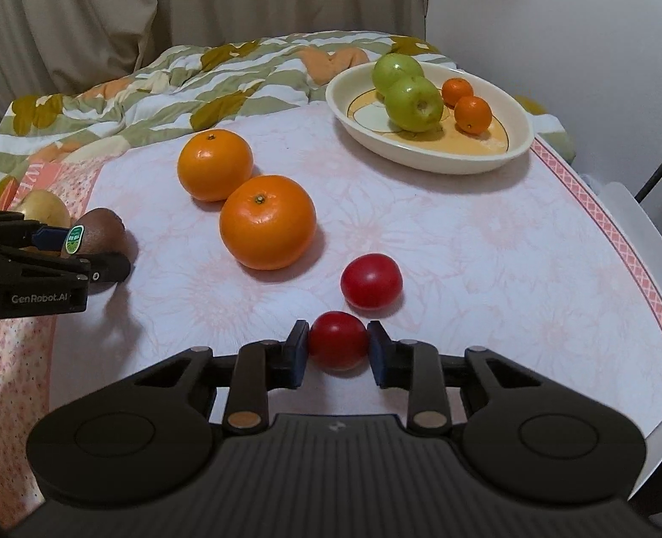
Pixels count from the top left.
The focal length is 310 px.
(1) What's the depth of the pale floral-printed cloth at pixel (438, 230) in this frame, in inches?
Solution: Estimated at 8.4 inches.
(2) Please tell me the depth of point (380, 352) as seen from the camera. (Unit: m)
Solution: 0.110 metres from the camera.
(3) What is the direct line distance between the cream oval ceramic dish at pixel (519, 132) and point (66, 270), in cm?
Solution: Estimated: 37.3 centimetres.
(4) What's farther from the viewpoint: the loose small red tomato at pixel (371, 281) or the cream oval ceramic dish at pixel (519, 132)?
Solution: The cream oval ceramic dish is the farther one.
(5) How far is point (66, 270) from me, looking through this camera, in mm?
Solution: Close to 128 millimetres.
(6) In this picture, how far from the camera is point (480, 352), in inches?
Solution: 3.4 inches, roughly.
